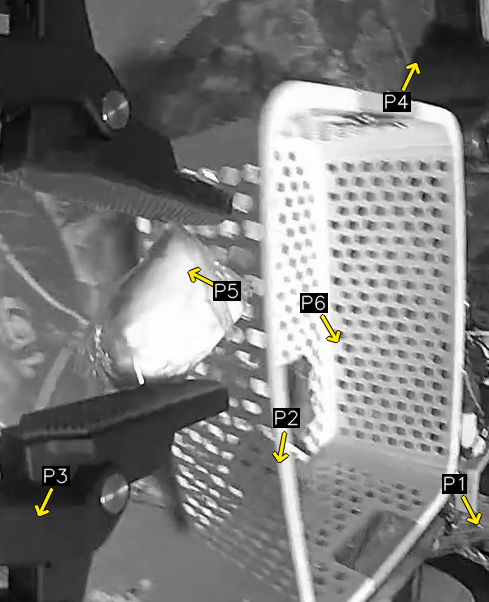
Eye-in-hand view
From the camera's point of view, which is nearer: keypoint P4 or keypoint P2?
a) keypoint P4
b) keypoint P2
b) keypoint P2
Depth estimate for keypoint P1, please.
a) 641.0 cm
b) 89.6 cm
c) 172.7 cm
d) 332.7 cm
b) 89.6 cm
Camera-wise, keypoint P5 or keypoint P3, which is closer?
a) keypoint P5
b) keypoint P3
b) keypoint P3
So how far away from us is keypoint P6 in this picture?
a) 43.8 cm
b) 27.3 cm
a) 43.8 cm
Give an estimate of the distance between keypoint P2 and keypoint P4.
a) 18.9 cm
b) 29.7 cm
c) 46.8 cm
c) 46.8 cm
